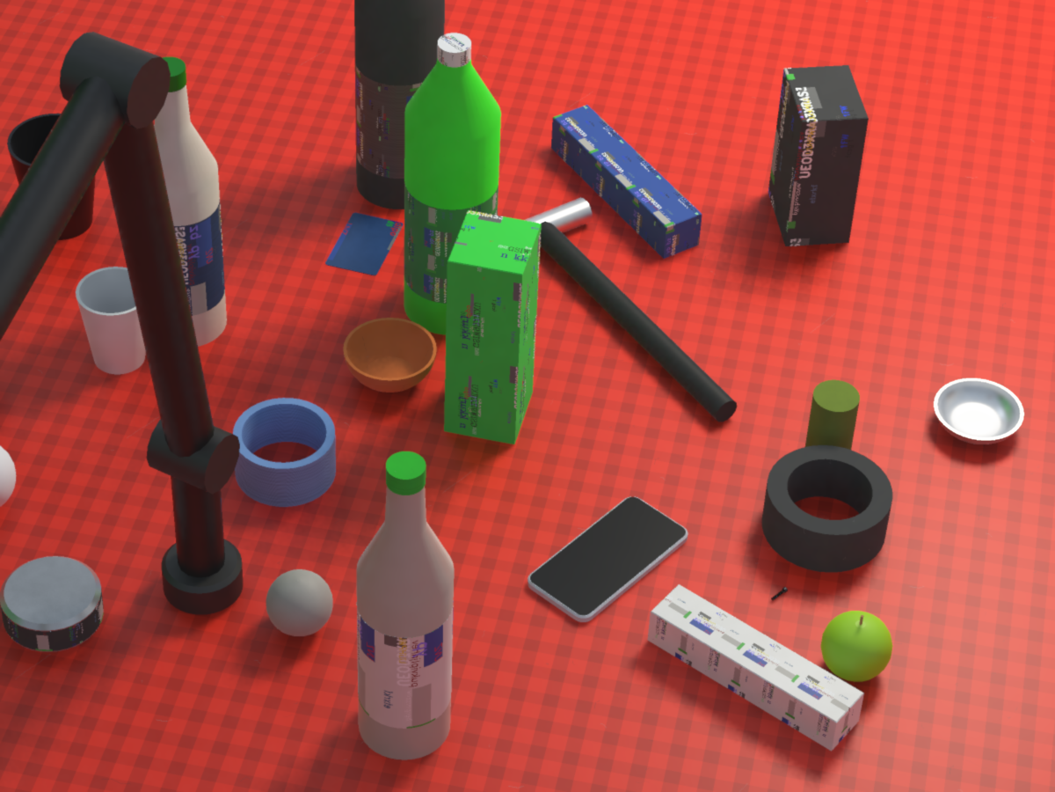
The bowl at <978, 411> lies at a distance from the cup at <111, 319> of about eighty-one centimetres.
The distance between the lens and the bowl at <978, 411> is two hundred forty-four centimetres.
The distance from the camera to point <396, 187> comes out to two hundred sixty-two centimetres.
The cup at <111, 319> appears at a camera distance of two hundred thirty-eight centimetres.
Measured point to point, point <396, 187> and the box at <626, 181> are twenty-three centimetres apart.
The distance of point <440, 552> from point <316, 547> is about thirty-one centimetres.
